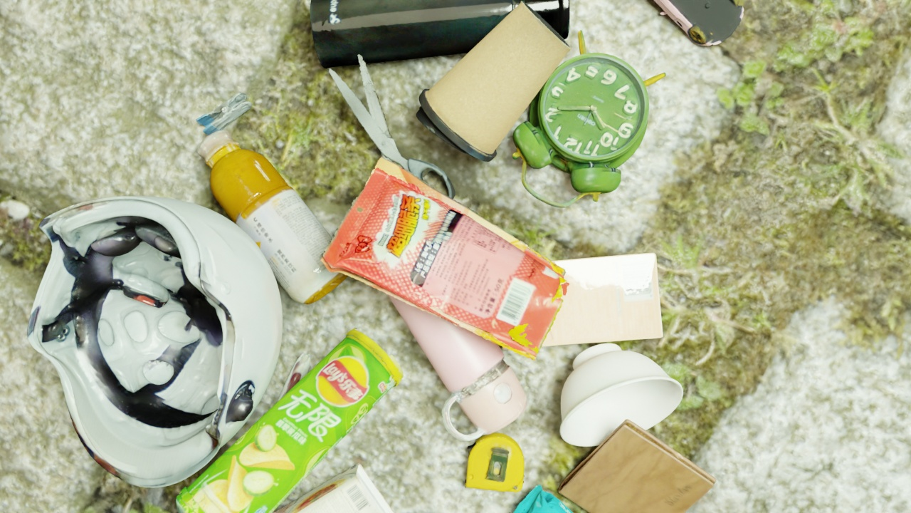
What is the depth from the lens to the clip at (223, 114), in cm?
67.2
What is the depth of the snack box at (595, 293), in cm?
64.5
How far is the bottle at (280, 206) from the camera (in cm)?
64.5
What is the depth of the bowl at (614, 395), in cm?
61.7
